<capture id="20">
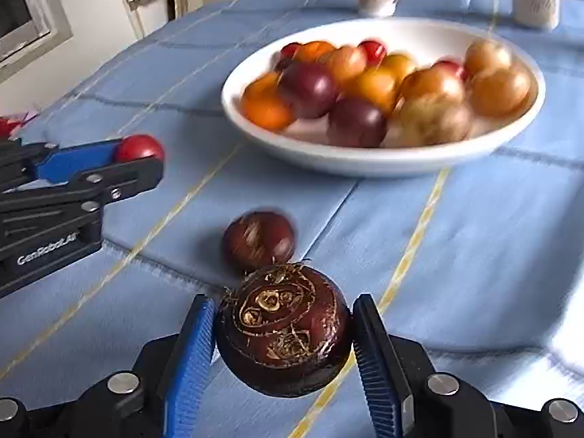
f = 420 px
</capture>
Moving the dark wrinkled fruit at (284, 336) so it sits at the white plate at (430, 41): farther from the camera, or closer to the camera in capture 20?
farther

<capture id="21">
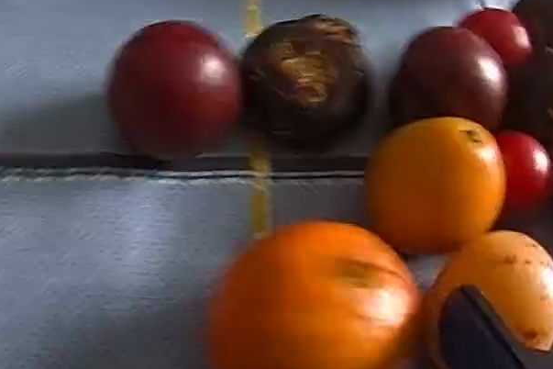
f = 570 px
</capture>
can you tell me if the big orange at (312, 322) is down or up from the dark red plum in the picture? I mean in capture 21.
down

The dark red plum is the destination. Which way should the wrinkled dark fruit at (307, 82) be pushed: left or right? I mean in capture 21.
left

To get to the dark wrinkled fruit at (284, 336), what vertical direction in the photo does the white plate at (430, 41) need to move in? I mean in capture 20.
down

